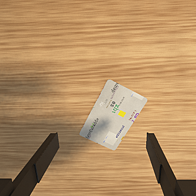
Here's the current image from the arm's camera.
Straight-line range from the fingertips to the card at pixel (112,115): 5.9 centimeters.
